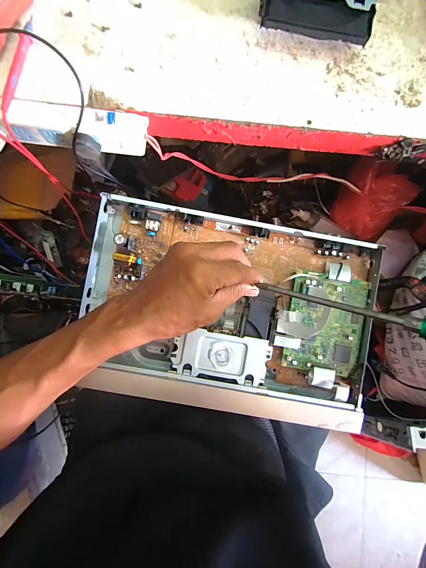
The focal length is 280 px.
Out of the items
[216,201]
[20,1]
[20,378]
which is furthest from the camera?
[216,201]

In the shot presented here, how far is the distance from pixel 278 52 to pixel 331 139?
129 millimetres

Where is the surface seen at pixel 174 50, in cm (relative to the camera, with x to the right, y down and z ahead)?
(-4.9, -29.5, 35.7)

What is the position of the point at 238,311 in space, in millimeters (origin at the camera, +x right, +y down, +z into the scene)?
(38, 41, 426)

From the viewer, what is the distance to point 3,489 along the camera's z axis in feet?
1.62

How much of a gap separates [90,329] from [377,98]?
442mm

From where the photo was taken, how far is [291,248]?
436mm

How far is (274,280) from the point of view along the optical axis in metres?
0.43

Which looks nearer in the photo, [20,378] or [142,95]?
[20,378]

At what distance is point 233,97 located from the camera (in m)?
0.35

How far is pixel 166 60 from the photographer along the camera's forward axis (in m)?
0.36

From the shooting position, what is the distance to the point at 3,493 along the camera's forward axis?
0.49 m

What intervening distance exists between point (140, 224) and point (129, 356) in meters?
0.20

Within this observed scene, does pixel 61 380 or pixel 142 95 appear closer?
pixel 61 380

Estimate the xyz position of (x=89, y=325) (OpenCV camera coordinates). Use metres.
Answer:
(-0.122, 0.041, 0.279)

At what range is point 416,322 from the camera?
0.690 feet

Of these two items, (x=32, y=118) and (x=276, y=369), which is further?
(x=276, y=369)

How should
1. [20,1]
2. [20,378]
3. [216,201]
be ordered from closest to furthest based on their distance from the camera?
[20,378], [20,1], [216,201]

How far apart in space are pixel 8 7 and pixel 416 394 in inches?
35.87

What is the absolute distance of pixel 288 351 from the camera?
16.43 inches

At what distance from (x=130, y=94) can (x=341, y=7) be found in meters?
0.27

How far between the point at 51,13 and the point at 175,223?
0.29 metres

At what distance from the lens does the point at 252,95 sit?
35.5 cm
